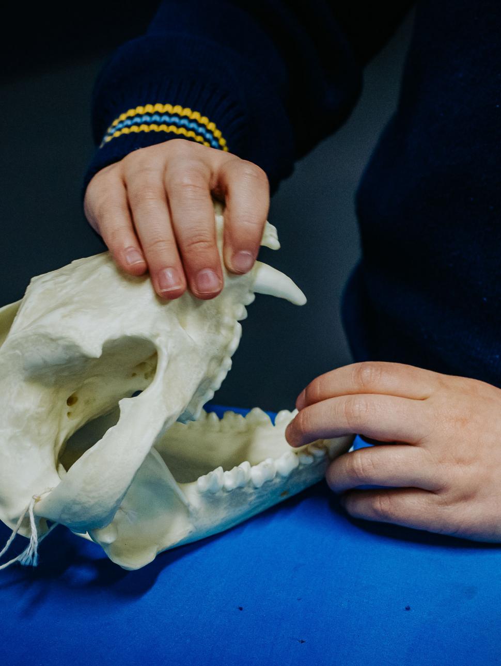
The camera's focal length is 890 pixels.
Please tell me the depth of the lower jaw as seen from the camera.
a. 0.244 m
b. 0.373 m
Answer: b
